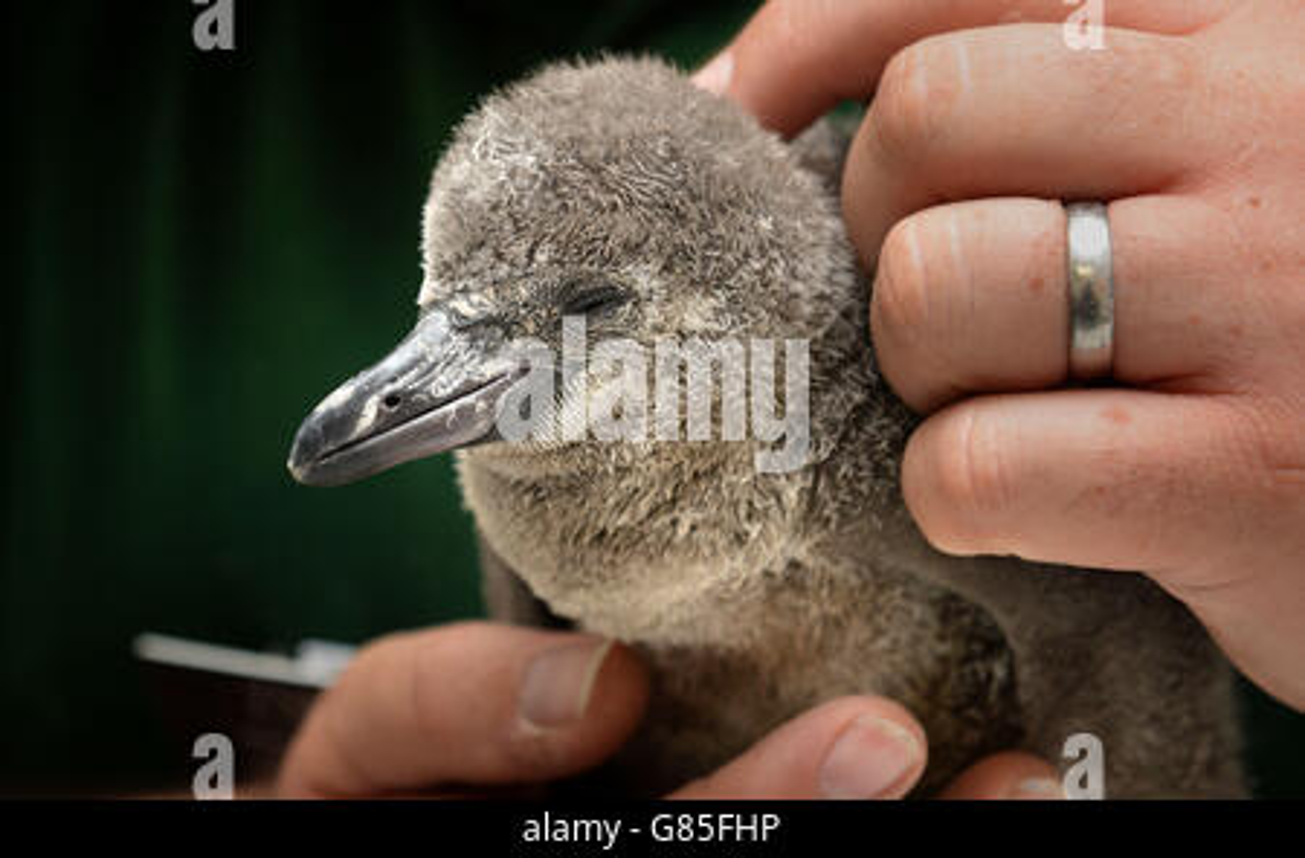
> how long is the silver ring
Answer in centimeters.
2.0 cm end to end.
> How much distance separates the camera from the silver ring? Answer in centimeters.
Looks like 20.4 cm.
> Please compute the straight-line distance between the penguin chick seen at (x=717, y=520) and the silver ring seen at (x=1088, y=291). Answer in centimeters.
About 5.8 cm.
